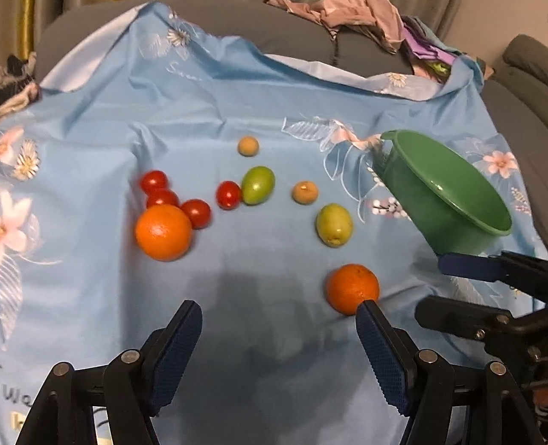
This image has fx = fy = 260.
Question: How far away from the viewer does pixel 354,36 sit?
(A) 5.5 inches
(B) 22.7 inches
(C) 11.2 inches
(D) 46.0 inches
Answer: (B)

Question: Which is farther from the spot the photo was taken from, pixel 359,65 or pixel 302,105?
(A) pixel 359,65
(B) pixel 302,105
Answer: (A)

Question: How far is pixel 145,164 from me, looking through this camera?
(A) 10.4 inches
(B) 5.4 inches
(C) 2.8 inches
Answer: (A)

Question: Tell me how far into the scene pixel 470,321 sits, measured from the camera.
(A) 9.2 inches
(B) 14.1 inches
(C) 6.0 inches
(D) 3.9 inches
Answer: (D)

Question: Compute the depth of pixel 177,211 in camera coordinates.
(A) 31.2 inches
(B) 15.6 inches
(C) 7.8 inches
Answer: (C)

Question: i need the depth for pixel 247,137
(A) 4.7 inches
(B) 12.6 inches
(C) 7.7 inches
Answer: (B)

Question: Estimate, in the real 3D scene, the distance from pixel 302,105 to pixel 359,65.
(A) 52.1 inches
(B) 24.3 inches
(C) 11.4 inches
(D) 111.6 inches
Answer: (C)

